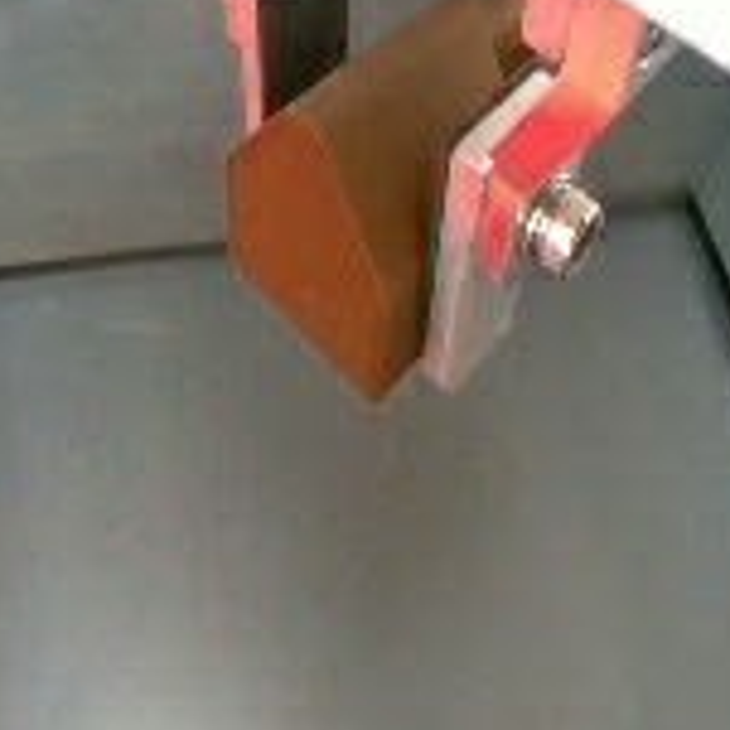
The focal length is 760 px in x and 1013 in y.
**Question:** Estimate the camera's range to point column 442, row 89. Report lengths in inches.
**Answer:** It's 5.3 inches away.

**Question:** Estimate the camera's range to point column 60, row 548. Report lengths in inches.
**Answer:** It's 11.3 inches away.

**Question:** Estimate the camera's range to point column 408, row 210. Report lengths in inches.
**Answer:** It's 5.0 inches away.

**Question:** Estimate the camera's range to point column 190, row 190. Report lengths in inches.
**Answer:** It's 13.6 inches away.

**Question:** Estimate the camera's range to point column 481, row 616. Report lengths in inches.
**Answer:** It's 11.4 inches away.

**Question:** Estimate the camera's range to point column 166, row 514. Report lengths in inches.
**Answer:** It's 11.7 inches away.

